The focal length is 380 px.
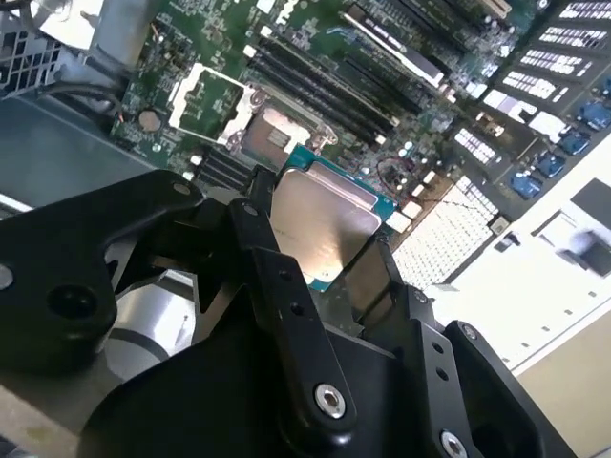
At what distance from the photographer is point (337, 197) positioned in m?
0.135

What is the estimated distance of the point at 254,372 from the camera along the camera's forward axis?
0.232 feet

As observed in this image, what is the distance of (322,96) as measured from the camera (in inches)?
13.98

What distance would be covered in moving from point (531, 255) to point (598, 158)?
28.8 cm

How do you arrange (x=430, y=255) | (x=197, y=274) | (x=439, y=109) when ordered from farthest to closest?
(x=439, y=109), (x=430, y=255), (x=197, y=274)

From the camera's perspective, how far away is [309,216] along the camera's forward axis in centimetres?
13.9

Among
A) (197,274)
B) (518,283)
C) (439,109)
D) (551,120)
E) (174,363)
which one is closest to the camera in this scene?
(174,363)

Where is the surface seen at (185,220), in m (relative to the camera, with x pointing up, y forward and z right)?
(0.002, 0.100, -0.032)

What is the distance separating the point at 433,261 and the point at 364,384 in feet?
0.892

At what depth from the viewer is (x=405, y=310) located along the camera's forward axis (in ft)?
0.355

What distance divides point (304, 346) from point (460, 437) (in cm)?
3.4

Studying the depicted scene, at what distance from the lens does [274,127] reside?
0.370 m

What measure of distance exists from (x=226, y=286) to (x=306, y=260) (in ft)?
0.201

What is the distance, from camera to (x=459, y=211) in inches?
13.19

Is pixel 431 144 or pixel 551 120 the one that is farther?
pixel 431 144

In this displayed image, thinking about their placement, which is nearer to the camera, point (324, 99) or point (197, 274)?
point (197, 274)

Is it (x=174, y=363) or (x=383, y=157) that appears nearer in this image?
(x=174, y=363)

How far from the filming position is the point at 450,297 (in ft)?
1.000

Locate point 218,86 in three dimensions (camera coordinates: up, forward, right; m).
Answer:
(0.133, 0.352, -0.081)

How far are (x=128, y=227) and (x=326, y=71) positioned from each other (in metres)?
0.305

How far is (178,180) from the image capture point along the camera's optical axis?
0.107 meters

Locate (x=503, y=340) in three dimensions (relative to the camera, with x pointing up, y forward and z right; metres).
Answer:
(-0.171, 0.572, 0.304)

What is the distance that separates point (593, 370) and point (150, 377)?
251.3cm
